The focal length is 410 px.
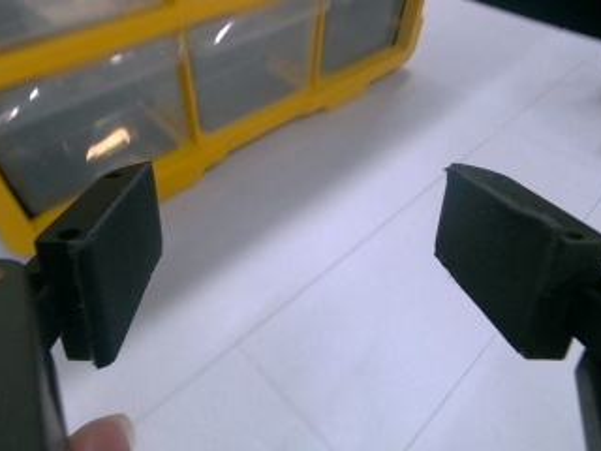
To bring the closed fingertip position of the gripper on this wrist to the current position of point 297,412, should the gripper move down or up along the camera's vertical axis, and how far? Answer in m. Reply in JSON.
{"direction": "down", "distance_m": 0.095}

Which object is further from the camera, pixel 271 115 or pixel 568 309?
pixel 271 115

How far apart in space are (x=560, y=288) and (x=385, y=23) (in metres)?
0.366

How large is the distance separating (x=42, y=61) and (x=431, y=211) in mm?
251

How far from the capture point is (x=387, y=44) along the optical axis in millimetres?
406

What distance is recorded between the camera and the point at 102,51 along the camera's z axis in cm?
20.3

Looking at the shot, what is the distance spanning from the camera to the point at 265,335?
22.3 centimetres

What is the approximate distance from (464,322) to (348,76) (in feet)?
0.770

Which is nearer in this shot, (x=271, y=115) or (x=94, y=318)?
(x=94, y=318)

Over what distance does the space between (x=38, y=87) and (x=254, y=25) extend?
5.34 inches

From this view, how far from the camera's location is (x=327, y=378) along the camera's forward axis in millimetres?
210

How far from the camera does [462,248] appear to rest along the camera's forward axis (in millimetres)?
104

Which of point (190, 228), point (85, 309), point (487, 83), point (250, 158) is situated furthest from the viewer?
point (487, 83)

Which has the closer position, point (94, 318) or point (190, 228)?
point (94, 318)

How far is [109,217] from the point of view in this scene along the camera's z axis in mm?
82

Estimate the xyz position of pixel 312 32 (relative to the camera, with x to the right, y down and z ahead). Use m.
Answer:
(0.009, -0.147, 0.312)

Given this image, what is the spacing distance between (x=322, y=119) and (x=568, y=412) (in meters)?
0.265

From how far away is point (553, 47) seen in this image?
490mm

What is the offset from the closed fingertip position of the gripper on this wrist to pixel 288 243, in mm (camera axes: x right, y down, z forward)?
(-5, 16, 158)

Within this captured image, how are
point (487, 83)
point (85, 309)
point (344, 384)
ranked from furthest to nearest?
point (487, 83) → point (344, 384) → point (85, 309)

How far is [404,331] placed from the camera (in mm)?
231

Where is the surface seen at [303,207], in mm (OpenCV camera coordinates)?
(1, -13, 288)

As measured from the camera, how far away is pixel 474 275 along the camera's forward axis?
0.330 ft

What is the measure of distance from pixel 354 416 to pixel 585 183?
263 mm

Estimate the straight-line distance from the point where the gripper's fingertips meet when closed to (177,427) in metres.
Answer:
0.140

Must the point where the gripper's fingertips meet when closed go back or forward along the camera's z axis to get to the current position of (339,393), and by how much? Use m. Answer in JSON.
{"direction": "forward", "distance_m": 0.098}

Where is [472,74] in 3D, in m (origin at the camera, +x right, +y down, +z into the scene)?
(0.178, -0.157, 0.435)
